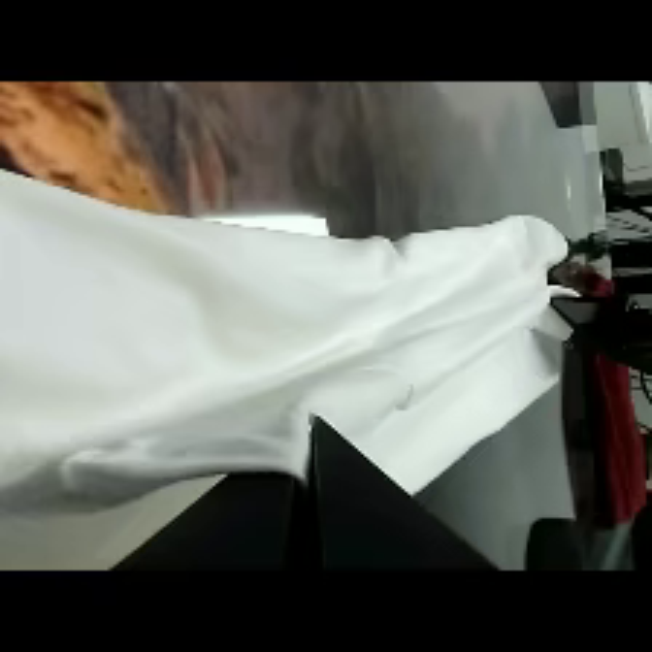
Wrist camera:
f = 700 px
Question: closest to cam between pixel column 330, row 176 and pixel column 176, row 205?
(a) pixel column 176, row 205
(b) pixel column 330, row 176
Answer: a

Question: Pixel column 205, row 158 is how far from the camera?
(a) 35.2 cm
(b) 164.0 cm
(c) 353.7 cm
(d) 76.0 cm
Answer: a

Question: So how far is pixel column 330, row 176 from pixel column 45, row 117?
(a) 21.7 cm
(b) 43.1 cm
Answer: a

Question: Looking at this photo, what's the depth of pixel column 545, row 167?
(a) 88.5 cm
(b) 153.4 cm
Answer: a

